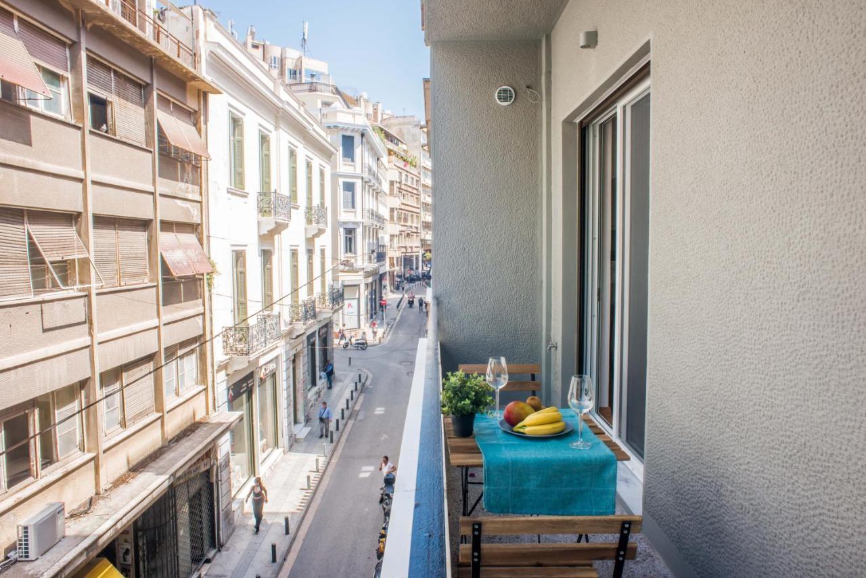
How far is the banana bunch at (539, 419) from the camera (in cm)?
294.5
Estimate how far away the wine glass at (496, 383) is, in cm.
343.9
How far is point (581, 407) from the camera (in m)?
2.861
